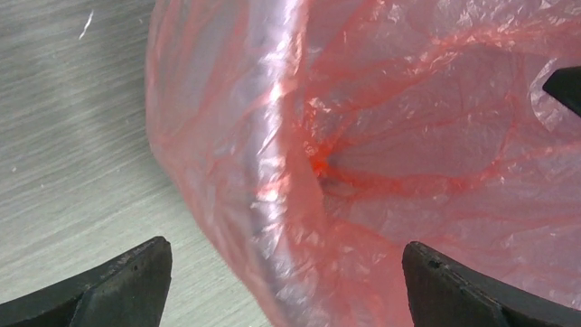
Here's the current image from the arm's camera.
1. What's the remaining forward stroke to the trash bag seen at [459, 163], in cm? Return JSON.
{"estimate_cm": 12.4}
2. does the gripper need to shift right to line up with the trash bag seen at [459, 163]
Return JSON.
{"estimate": true}
